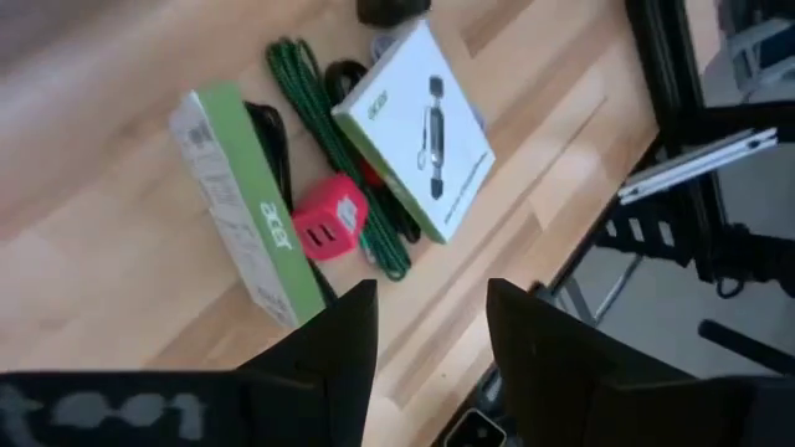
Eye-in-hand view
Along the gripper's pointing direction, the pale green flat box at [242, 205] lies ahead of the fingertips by 0.06 metres.
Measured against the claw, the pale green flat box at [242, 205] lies left.
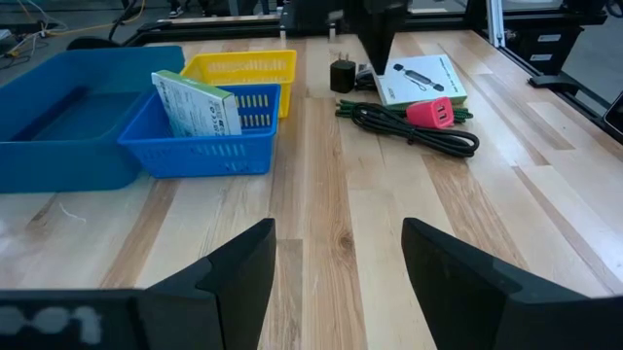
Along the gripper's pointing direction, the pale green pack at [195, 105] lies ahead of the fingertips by 0.23 metres.
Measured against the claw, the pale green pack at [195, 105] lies left.
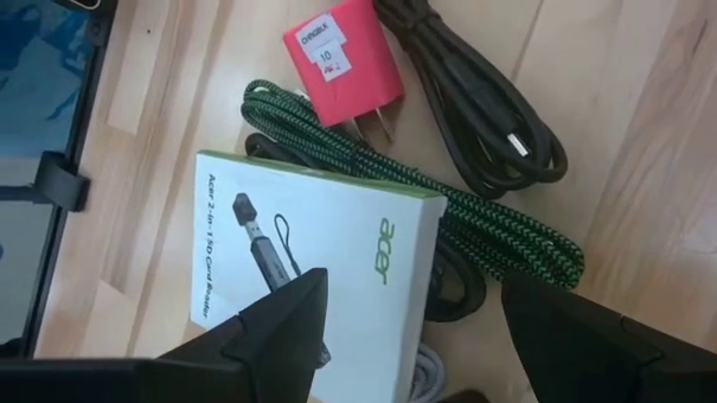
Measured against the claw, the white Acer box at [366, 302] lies left.
